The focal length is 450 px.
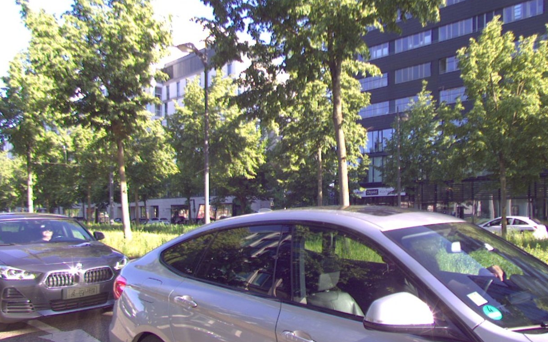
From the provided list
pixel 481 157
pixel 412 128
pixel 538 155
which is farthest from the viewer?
pixel 412 128

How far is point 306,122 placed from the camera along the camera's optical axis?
2567 centimetres

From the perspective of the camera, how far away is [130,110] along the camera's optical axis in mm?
15987

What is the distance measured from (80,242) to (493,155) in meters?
16.1

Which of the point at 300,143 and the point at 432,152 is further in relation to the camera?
the point at 432,152

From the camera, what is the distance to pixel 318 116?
944 inches

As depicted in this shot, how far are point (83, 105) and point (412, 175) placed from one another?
75.3ft

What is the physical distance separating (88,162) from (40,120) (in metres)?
20.4

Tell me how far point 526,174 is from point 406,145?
8.33 m

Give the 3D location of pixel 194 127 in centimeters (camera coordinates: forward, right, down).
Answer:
(3057, -523, -279)

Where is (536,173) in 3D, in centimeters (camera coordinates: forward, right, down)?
(2544, 1544, 8)

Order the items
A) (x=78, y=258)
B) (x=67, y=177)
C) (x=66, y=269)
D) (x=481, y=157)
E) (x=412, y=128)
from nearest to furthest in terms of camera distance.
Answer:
(x=66, y=269)
(x=78, y=258)
(x=481, y=157)
(x=412, y=128)
(x=67, y=177)

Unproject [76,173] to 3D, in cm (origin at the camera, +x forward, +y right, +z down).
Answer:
(4661, -1967, 32)

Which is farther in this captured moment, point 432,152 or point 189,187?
point 189,187

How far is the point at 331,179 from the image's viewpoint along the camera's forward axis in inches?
1469

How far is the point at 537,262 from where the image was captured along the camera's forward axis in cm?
256

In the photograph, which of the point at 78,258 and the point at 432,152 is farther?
the point at 432,152

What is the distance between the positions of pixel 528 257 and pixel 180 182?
5084 cm

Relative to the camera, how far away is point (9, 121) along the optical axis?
2396 centimetres

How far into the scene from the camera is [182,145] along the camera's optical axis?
30301 mm

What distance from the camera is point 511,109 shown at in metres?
16.8

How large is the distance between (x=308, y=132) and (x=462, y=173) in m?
8.43

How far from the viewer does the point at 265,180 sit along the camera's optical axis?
48.5 m
